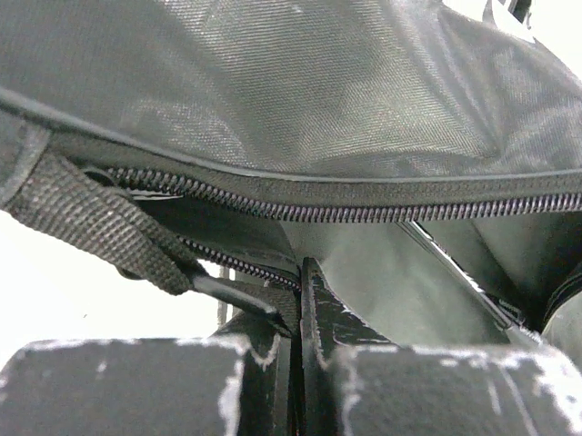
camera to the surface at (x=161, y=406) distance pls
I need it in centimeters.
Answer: 3.1 centimeters
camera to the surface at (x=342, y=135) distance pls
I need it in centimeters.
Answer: 11.8 centimeters
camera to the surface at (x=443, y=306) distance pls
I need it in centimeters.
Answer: 29.9 centimeters
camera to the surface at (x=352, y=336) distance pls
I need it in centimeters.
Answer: 7.8 centimeters
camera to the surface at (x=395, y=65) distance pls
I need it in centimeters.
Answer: 12.3 centimeters
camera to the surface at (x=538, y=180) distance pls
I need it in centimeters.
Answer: 10.7 centimeters
